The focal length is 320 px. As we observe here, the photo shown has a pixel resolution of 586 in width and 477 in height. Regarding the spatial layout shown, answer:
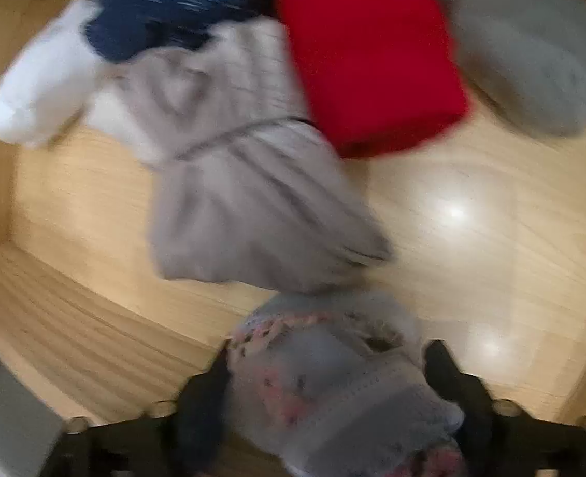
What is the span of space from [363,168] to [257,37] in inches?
2.66

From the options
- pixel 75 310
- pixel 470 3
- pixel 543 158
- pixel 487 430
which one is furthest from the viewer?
pixel 75 310

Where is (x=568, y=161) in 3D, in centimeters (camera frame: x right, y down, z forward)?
(12.1, -3.8, 10.2)

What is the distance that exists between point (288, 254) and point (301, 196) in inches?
0.68

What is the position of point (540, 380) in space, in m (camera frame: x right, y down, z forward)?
(0.126, 0.072, 0.117)

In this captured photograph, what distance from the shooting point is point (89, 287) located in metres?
0.170

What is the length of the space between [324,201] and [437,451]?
0.235ft

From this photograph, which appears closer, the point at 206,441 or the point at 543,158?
the point at 206,441

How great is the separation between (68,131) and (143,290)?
11.4cm

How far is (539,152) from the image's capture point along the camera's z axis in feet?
0.346

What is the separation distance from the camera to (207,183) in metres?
0.092

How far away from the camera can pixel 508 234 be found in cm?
11.5

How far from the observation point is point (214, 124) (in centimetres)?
8.8

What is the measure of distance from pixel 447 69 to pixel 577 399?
183 mm

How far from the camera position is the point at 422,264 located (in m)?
0.126

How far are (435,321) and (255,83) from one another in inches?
4.64

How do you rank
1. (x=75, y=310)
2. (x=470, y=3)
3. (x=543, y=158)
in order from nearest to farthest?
(x=470, y=3) < (x=543, y=158) < (x=75, y=310)

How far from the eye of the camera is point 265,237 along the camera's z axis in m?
0.093

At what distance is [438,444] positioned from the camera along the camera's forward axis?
0.058m

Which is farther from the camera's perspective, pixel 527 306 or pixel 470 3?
pixel 527 306

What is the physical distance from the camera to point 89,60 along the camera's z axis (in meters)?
0.104

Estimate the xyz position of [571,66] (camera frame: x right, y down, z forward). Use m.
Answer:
(0.094, -0.064, 0.068)

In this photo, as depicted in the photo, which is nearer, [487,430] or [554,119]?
[487,430]
